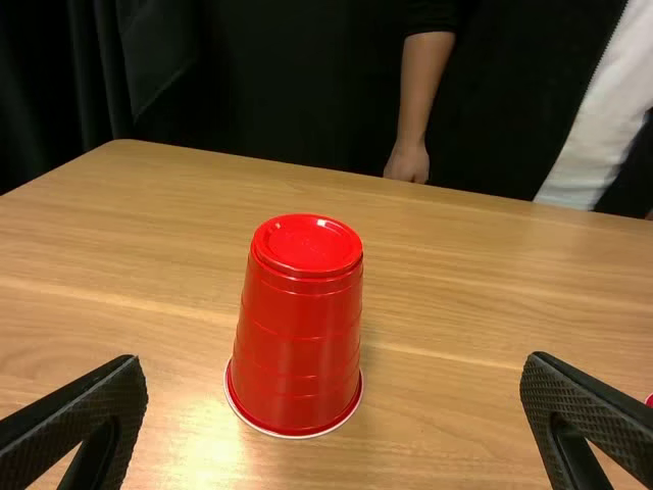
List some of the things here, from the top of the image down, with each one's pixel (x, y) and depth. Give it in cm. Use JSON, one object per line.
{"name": "black curtain", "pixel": [77, 77], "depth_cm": 63.8}
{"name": "red plastic cup", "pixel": [293, 371], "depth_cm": 22.1}

